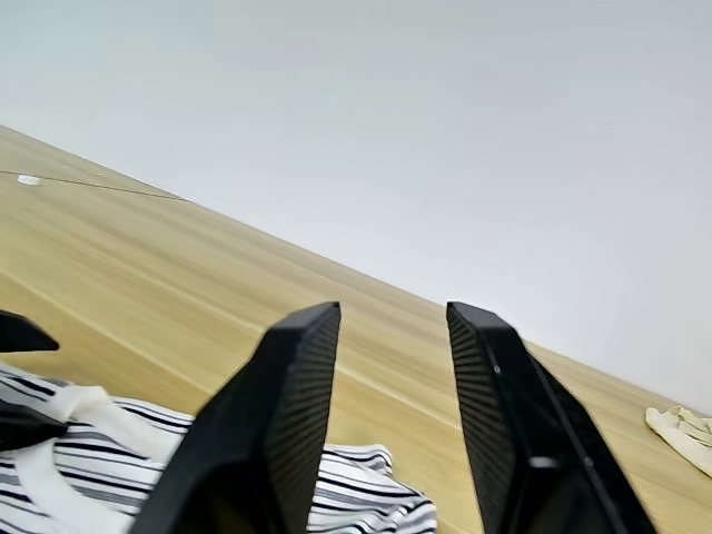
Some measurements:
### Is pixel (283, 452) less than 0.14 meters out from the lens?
Yep.

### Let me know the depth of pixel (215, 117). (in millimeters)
654 millimeters.

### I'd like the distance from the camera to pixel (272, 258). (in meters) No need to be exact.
0.59 meters.

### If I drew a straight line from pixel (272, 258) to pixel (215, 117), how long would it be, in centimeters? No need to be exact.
31 centimeters.

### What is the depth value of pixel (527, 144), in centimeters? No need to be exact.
54 centimeters.

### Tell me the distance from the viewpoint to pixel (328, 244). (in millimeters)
662 millimeters.

